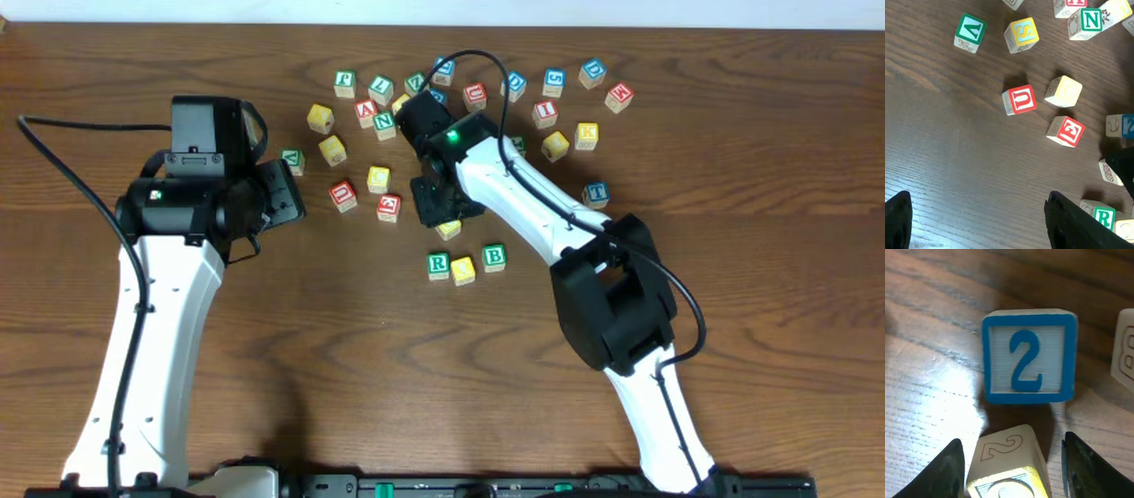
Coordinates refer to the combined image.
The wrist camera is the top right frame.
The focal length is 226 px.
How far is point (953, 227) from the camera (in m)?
0.283
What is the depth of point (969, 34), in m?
0.258
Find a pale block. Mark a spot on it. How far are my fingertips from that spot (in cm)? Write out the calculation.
Where the fingertips would meet: pixel (975, 204), depth ~ 9.5 cm
Pale block: pixel (1063, 91), depth ~ 27.4 cm
Forward = object depth - fingertip depth = 27.4 - 9.5 = 17.9 cm
Right of the fingertips ~ 10.6 cm
Down from the fingertips ~ -7.4 cm
Distance = sqrt(forward**2 + right**2 + down**2) = sqrt(17.9**2 + 10.6**2 + (-7.4)**2) = 22.1 cm
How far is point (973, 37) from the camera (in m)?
0.258
